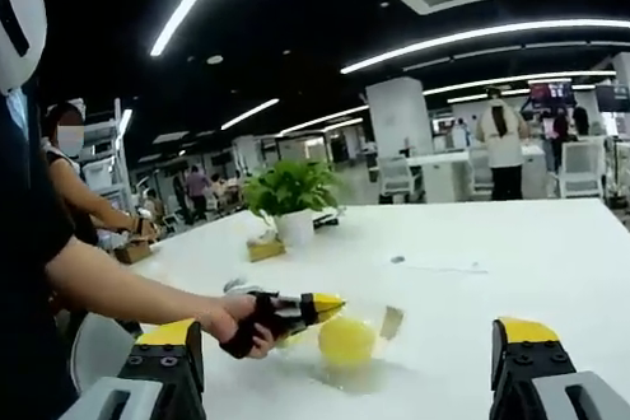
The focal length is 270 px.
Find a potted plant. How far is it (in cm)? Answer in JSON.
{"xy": [290, 191], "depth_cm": 92.3}
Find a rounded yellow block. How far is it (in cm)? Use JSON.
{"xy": [345, 337], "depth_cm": 33.6}
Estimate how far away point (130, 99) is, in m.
2.929
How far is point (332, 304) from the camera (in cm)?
38.0
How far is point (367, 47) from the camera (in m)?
3.614
